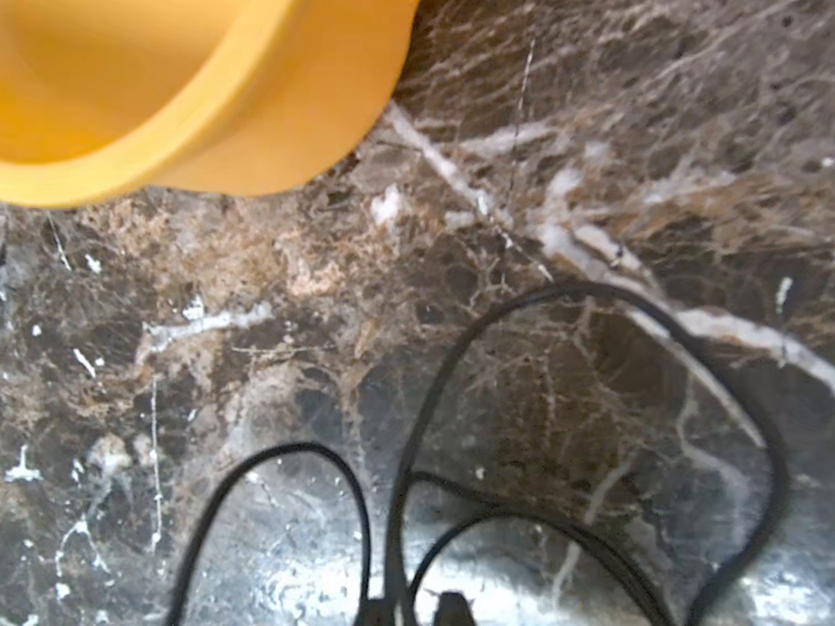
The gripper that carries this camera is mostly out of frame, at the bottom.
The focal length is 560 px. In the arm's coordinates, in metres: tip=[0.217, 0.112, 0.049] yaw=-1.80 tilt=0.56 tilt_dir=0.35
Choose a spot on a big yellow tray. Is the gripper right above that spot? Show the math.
Big yellow tray: pixel (80, 7)
Where the gripper would land: (465, 533)
Offset right in the picture ≈ -0.109 m
Offset up in the picture ≈ 0.130 m
Picture right, in the arm's axes = (cos(yaw), sin(yaw)) = (cos(-1.80), sin(-1.80)) = (-0.227, -0.974)
Picture up, in the arm's axes = (-sin(yaw), cos(yaw)) = (0.974, -0.227)
Move = offset right * picture right + offset up * picture up = -0.109 * (-0.227, -0.974) + 0.130 * (0.974, -0.227) = (0.151, 0.077) m
New position = tip + move = (0.217, 0.112) + (0.151, 0.077) = (0.368, 0.189) m
Distance to move = sqrt(0.151^2 + 0.077^2) = 0.169 m
Lined up (within 0.02 m)? 0.169 >= 0.02, so no
